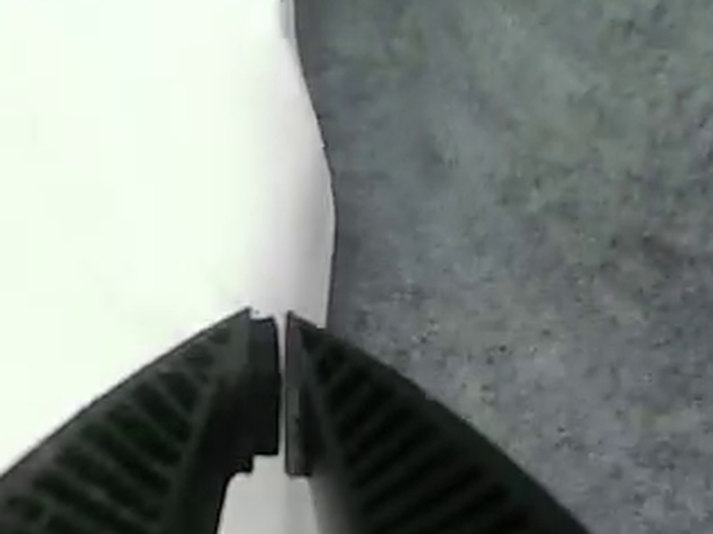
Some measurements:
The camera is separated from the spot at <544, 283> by 17 centimetres.
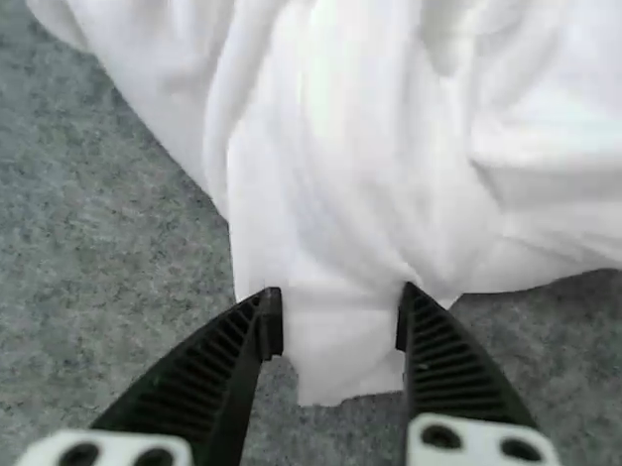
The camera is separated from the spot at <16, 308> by 15 centimetres.
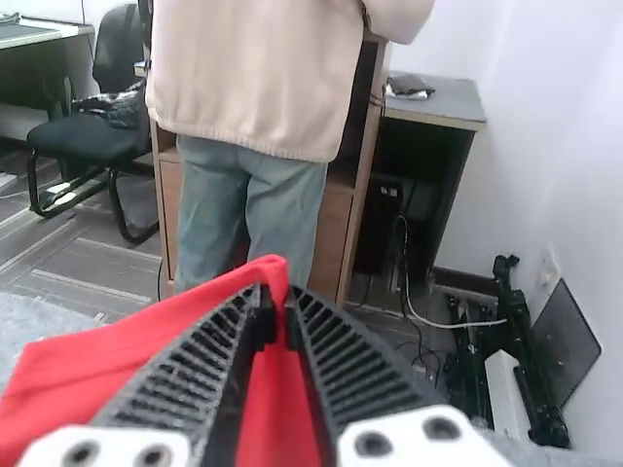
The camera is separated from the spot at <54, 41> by 188 centimetres.
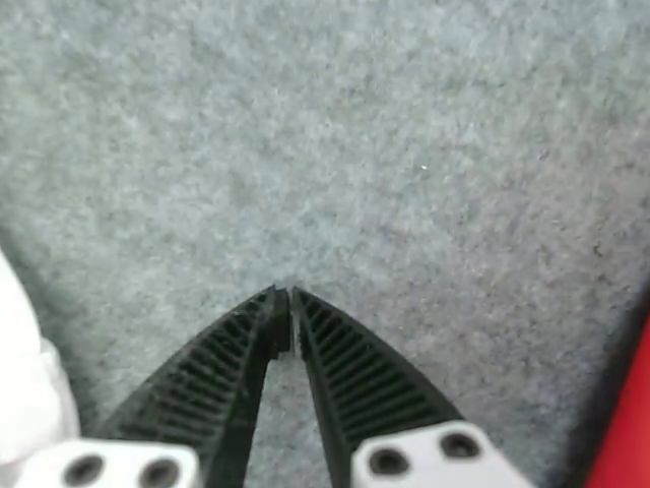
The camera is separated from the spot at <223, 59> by 11 centimetres.
